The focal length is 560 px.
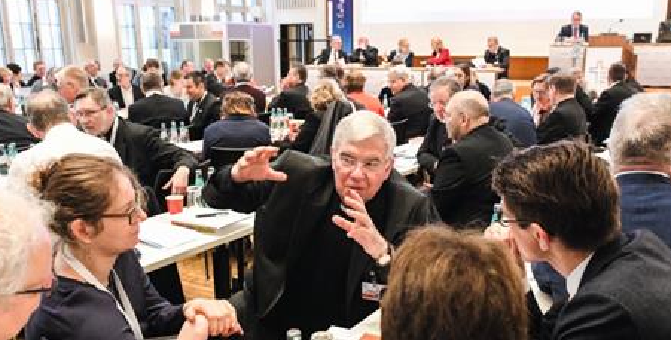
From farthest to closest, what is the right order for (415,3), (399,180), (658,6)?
(415,3), (658,6), (399,180)

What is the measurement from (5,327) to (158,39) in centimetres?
1458

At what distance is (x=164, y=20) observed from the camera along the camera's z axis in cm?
1465

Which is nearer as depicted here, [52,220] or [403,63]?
[52,220]

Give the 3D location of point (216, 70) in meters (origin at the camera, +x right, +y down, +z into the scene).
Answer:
(-1.94, -1.63, 9.19)

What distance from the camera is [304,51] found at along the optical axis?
16.7 metres

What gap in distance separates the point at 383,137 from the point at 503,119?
298cm

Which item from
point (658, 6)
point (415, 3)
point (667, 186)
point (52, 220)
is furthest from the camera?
point (415, 3)

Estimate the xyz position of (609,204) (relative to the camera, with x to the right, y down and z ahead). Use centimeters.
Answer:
(69, 9, 138)

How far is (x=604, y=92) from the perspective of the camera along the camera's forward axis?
20.4ft

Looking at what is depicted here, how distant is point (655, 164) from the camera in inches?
74.5

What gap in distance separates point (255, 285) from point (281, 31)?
15.5 metres

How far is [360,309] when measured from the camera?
7.21 ft

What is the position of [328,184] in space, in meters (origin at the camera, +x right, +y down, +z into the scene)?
(-0.03, 0.06, 2.39)

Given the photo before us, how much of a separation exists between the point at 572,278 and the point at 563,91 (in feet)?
14.0

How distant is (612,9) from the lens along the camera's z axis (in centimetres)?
1162

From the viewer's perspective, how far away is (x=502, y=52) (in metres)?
11.2

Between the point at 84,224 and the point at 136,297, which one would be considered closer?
the point at 84,224

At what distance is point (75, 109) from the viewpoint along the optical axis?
3973mm

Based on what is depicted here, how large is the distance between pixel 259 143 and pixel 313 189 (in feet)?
7.03

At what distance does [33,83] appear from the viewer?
9.98 m

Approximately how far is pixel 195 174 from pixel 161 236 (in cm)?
110

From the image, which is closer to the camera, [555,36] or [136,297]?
[136,297]
